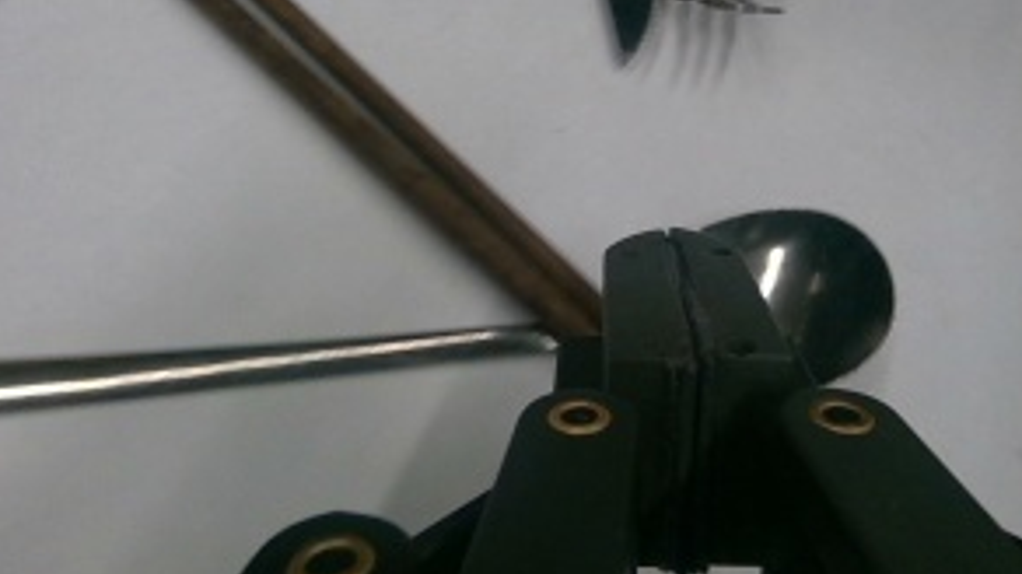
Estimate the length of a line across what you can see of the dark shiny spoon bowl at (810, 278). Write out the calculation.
Physical span ≈ 2.9 cm
Edge pixels: (771, 210), (873, 353)
Apparent span = √((873 − 771)² + (353 − 210)²) = 176 px
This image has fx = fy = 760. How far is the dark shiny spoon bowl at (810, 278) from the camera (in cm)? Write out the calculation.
Depth = focal length × physical span ÷ apparent span = 760 × 2.9 ÷ 176 = 12.5 cm
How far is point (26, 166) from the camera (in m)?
0.142
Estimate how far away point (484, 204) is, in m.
0.145
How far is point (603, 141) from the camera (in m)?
0.167
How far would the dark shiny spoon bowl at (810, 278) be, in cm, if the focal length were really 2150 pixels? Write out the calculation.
Depth = focal length × physical span ÷ apparent span = 2150 × 2.9 ÷ 176 = 35.4 cm
